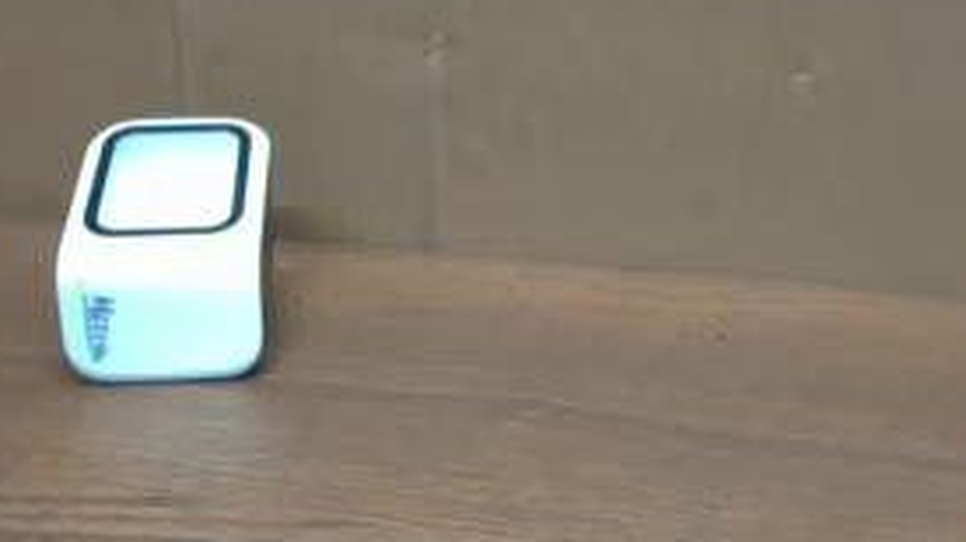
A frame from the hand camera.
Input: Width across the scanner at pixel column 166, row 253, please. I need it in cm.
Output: 9.4
